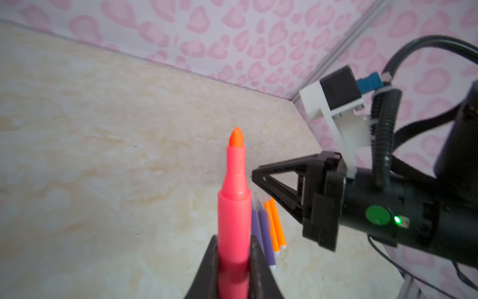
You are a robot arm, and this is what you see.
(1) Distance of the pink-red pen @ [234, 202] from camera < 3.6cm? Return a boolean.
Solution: false
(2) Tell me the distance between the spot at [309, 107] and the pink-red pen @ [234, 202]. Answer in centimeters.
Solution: 13.7cm
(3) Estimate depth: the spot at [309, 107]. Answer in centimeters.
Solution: 16.8cm
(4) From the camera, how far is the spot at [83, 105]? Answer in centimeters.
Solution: 29.8cm
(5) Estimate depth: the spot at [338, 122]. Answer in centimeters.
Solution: 16.2cm
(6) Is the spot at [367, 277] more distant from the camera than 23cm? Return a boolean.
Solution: true
